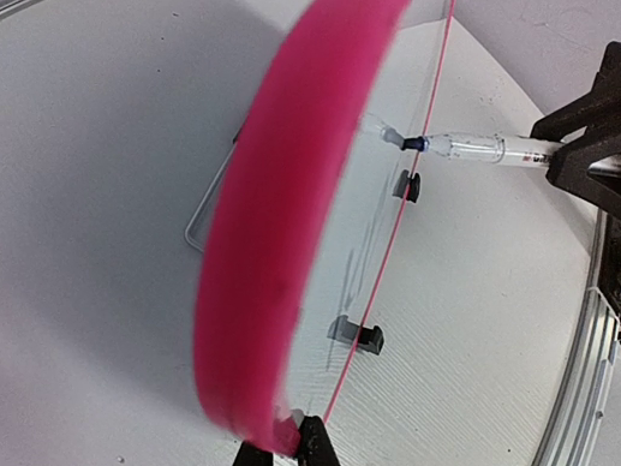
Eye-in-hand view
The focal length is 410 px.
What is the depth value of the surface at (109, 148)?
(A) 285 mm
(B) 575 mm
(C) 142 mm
A

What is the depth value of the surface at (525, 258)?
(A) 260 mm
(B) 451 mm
B

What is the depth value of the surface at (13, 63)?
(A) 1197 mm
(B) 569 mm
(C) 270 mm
C

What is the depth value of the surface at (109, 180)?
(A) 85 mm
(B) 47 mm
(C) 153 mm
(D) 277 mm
D

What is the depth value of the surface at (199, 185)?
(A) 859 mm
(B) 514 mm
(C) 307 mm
C

